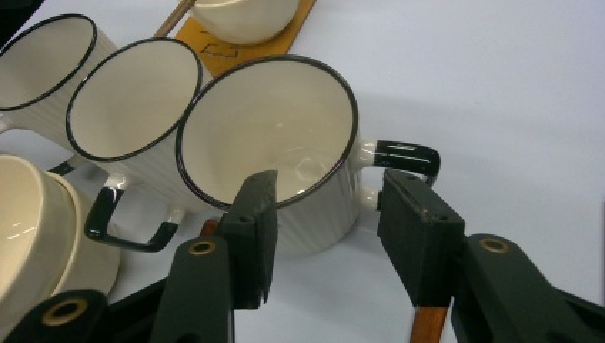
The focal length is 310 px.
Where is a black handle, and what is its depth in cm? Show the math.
Pixel: (397, 155)
Edges: (377, 147), (438, 169)
Size in the image = sqrt((438 - 377)**2 + (169 - 147)**2) = 65 px
Actual size ~ 2.8 cm
Distance from the camera = focal length * actual size / size in the image = 310 * 2.8 / 65 = 13.4 cm
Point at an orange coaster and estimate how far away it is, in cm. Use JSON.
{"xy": [221, 55], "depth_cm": 31.3}
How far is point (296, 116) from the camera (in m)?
0.200
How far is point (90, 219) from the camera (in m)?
0.163
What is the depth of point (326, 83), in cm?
15.9
